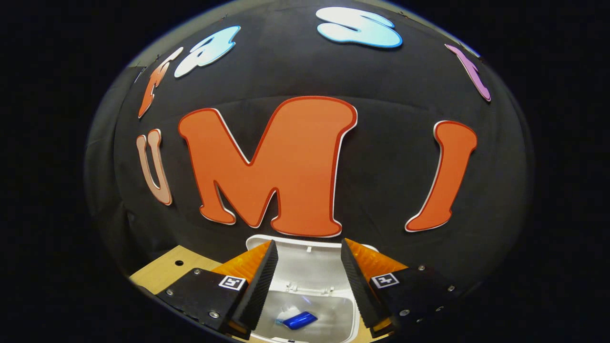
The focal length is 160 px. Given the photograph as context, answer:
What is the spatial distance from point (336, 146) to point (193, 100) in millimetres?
315

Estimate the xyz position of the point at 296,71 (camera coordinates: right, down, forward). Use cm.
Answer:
(-1.6, -19.1, 19.3)

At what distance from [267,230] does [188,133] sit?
0.957 feet

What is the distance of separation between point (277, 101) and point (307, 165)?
0.126m

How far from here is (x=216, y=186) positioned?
0.890ft

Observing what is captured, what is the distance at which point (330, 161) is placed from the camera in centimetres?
23.3

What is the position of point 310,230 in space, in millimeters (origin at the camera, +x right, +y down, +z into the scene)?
(7, 123, 284)

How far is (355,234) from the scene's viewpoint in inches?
11.27

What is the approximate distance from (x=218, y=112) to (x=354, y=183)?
0.914 feet

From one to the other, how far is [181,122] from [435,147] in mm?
524

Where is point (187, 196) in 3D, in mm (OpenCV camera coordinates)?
(-305, 60, 303)

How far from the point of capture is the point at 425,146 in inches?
8.42

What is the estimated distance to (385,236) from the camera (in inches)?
11.25

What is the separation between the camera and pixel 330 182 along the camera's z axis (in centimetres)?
24.6

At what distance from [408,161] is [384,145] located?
0.060 m

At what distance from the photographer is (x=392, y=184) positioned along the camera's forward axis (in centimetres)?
24.3

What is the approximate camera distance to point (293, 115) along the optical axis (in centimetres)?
21.2

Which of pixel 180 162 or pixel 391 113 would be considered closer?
pixel 391 113

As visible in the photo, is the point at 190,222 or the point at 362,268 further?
the point at 190,222

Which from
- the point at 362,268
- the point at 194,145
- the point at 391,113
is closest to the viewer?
the point at 362,268

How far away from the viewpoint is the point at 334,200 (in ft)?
0.848

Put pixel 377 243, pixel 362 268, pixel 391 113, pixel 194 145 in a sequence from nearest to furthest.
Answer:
pixel 362 268, pixel 391 113, pixel 194 145, pixel 377 243
